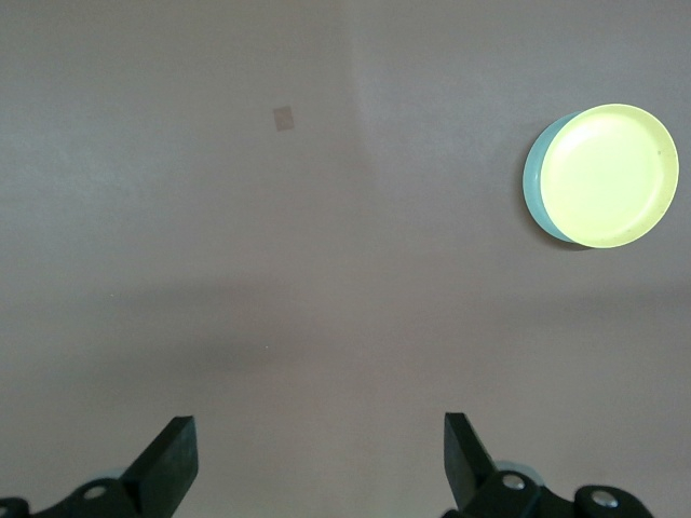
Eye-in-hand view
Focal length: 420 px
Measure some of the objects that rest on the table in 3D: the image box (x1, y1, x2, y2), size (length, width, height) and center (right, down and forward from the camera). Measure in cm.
1. light blue bowl: [523, 112, 580, 243], [16.7, 6.2, 2.7], [27.3, -10.8, 55.9] cm

